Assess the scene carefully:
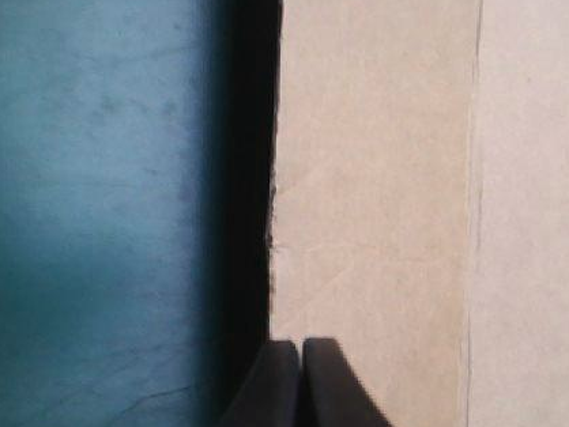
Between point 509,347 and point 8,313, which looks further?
point 509,347

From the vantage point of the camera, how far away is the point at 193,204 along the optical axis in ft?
0.704

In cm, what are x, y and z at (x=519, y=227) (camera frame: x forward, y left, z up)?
(27.3, -9.5, -0.6)

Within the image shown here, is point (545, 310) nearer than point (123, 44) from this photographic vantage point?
No

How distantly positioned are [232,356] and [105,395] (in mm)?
42

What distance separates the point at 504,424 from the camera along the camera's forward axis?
27.7 centimetres

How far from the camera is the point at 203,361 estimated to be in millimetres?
221

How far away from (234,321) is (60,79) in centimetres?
9.3

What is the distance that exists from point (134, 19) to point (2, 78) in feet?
0.135

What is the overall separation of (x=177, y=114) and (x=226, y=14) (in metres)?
0.036

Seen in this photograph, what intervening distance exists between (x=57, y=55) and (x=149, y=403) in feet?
0.358

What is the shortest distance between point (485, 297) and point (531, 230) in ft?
0.114

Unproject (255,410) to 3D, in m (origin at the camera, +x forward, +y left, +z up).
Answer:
(0.091, 0.004, -0.026)

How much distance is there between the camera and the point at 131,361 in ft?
0.688

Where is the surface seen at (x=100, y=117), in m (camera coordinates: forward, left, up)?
(0.200, 0.054, 0.028)

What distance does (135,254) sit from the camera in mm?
208

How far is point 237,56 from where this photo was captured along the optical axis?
21.6 centimetres

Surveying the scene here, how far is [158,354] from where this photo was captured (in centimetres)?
21.4

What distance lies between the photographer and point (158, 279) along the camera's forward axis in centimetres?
21.2

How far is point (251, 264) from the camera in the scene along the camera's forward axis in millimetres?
225

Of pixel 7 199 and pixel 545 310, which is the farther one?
pixel 545 310
